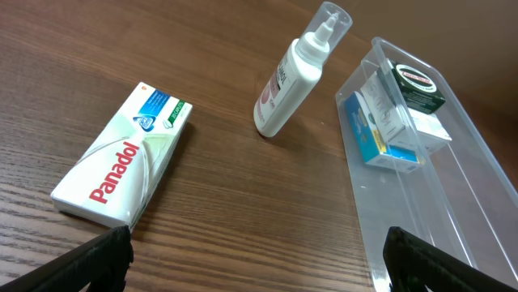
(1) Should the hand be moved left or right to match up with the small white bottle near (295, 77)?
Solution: right
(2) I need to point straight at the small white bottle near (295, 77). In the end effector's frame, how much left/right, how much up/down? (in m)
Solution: right 0.032 meters / up 0.024 meters
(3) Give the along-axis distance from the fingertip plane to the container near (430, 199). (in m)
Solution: about 0.102 meters
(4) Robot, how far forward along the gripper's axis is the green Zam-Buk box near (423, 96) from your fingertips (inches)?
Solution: about 9.4 inches
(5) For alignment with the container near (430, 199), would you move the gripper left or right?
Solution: right
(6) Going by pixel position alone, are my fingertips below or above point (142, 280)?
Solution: above
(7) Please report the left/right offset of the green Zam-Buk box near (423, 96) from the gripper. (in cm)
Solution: right 19.7 centimeters
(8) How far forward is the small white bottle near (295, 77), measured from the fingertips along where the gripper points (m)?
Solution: about 0.166 meters
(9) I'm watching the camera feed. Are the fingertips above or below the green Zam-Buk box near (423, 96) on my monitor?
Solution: below
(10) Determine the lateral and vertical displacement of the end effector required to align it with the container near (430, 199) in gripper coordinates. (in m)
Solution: right 0.141 meters / down 0.061 meters
